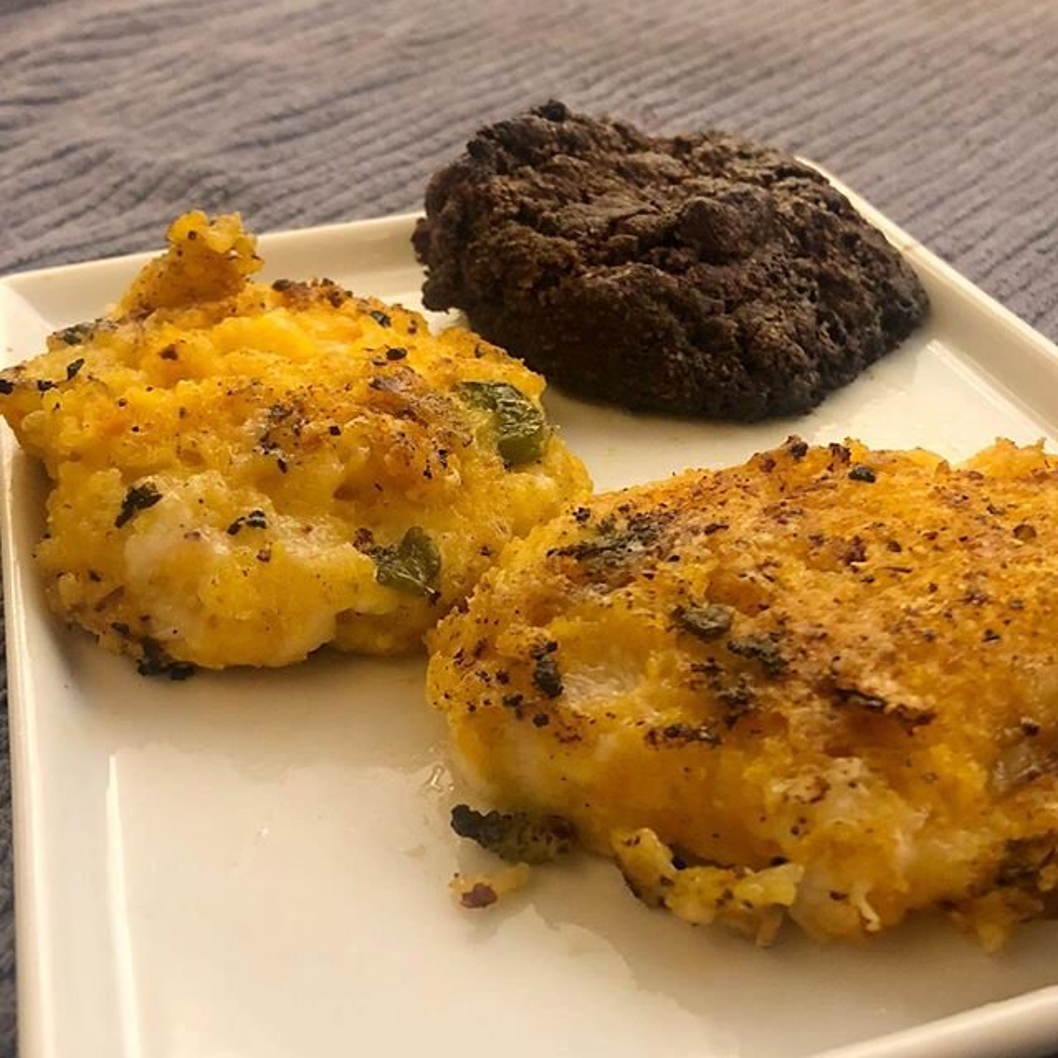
The chocolate cookie vs the food crumb at (488, 886), which is nearer the lens?
food crumb
The chocolate cookie: how long in inches? No need to be exact.
3
Could you tell me how far apart the food crumb at (488, 886) and the chocolate cookie at (663, 266) really are in inches? No need to be exact.
5
